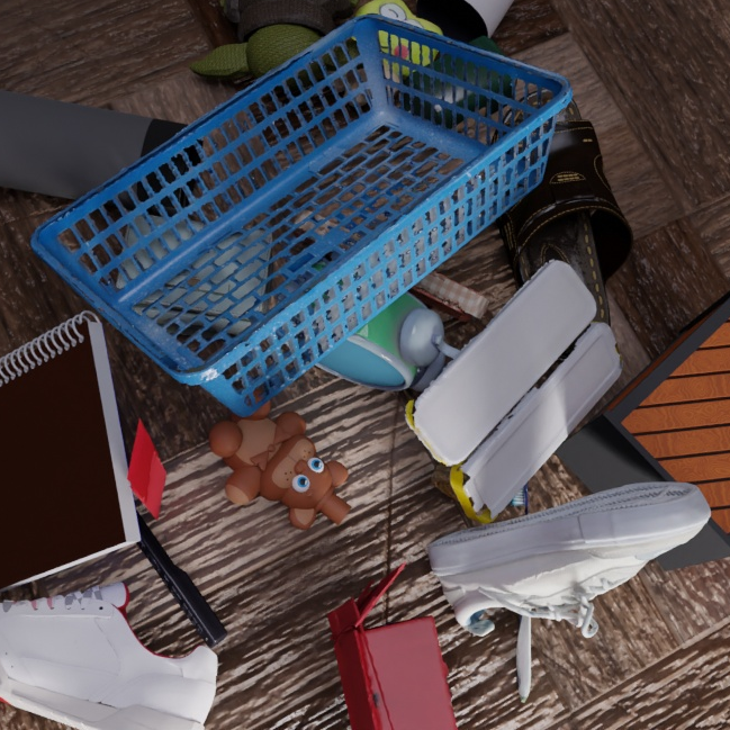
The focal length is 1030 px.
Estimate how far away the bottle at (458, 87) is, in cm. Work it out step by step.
Edge pixels: (390, 78), (512, 78)
Actual size across the line of sight ≈ 11.5 cm
Size in the image = 512 − 390 = 122 px
Distance from the camera = focal length × actual size / size in the image = 1030 × 11.5 / 122 = 97.1 cm
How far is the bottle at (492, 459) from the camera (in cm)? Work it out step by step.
Edge pixels: (444, 488), (543, 399)
Actual size across the line of sight ≈ 11.3 cm
Size in the image = √((543 − 444)² + (488 − 399)²) = 133 px
Distance from the camera = focal length × actual size / size in the image = 1030 × 11.3 / 133 = 87.5 cm
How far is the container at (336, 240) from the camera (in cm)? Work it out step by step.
Edge pixels: (138, 349), (524, 63)
Actual size across the line of sight ≈ 37.2 cm
Size in the image = √((524 − 138)² + (349 − 63)²) = 480 px
Distance from the camera = focal length × actual size / size in the image = 1030 × 37.2 / 480 = 79.8 cm
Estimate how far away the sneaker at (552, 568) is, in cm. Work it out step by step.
Edge pixels: (443, 593), (709, 518)
Actual size across the line of sight ≈ 20.9 cm
Size in the image = √((709 − 443)² + (593 − 518)²) = 276 px
Distance from the camera = focal length × actual size / size in the image = 1030 × 20.9 / 276 = 78.0 cm
